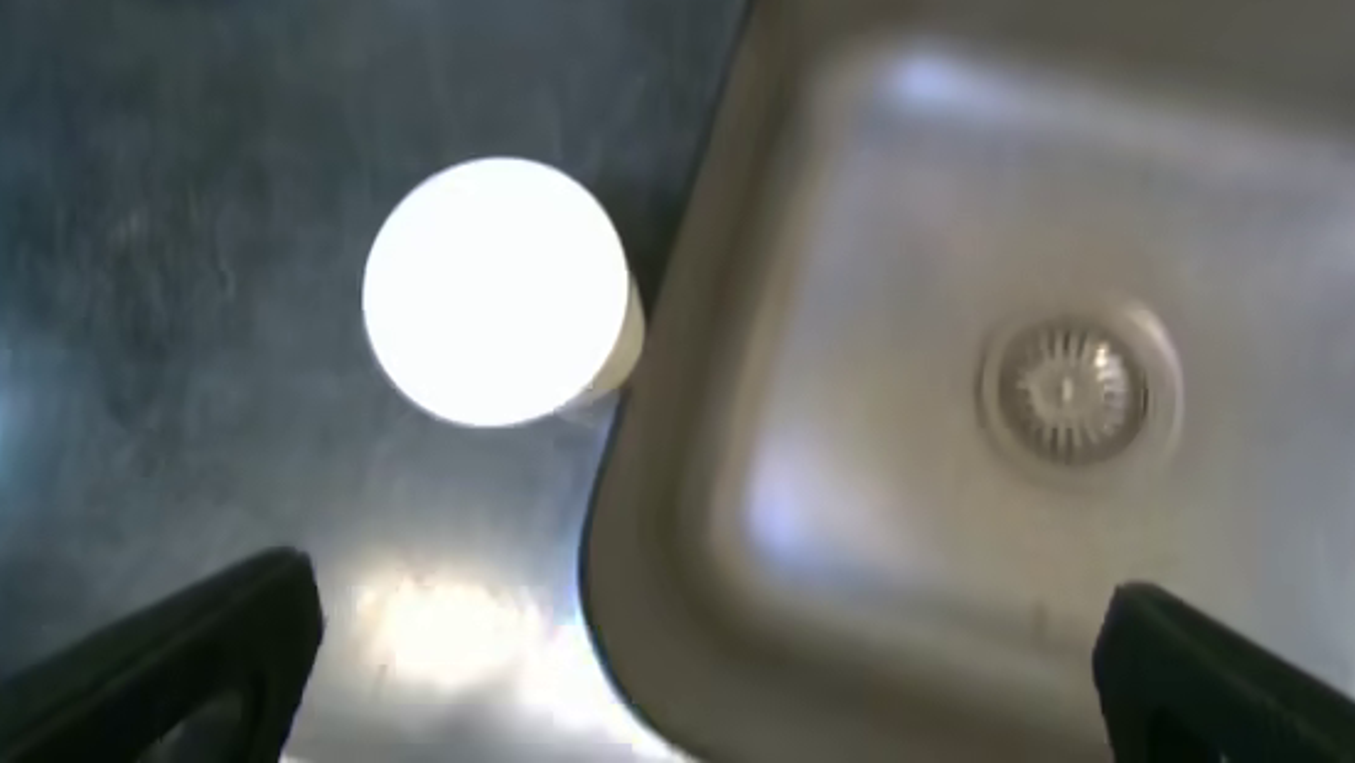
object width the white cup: 72 mm
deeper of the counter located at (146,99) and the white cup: The counter
